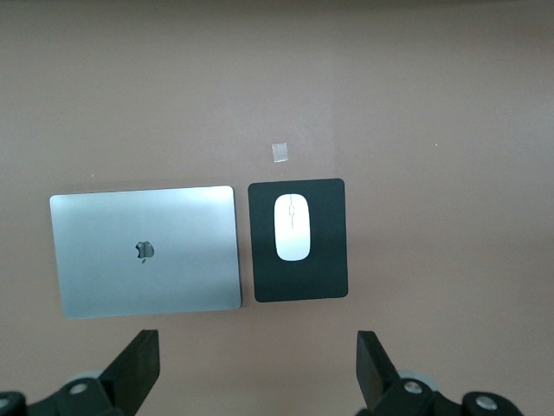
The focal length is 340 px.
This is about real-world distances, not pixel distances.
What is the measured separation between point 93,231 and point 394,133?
531mm

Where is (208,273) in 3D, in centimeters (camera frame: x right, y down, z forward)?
(-12.1, 10.4, 56.7)

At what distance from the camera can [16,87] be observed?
0.544 metres

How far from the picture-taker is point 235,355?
1.942 feet

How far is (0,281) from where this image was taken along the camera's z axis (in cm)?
56.9

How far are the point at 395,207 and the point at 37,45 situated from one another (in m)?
0.647

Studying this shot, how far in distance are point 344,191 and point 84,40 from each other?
492mm

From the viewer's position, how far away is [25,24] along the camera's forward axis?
1.759 ft

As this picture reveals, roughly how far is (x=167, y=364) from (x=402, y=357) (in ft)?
1.375

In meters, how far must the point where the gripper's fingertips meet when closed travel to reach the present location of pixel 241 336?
0.457

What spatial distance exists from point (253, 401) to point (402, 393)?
58.2 cm

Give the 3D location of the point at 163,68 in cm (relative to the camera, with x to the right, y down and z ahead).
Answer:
(-19.1, -23.4, 54.7)

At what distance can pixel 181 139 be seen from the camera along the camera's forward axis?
557 millimetres

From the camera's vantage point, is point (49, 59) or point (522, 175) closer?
point (49, 59)

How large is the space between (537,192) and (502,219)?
0.249 feet

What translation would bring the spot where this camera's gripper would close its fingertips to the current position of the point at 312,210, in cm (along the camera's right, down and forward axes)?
(6.5, -6.5, 40.9)

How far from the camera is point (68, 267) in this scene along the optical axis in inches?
22.08

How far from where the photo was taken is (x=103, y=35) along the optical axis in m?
0.540

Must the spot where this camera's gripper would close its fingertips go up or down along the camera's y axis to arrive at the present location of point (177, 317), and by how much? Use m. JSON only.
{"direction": "down", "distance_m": 0.122}

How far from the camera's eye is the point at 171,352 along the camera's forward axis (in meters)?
0.588

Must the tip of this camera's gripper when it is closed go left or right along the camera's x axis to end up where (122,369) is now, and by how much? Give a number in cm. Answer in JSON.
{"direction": "left", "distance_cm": 4.5}

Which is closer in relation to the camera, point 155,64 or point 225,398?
point 155,64

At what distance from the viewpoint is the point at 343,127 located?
563mm

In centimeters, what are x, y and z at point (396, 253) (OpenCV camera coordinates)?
(20.3, 7.3, 58.4)
